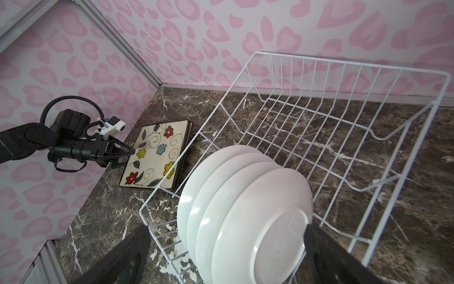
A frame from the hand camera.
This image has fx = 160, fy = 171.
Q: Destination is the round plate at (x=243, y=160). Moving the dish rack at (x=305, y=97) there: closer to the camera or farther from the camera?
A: closer
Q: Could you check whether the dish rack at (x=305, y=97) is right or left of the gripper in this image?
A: right
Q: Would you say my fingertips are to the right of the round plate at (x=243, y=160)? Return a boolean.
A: false
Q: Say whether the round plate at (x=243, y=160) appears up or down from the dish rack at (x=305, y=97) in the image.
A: down
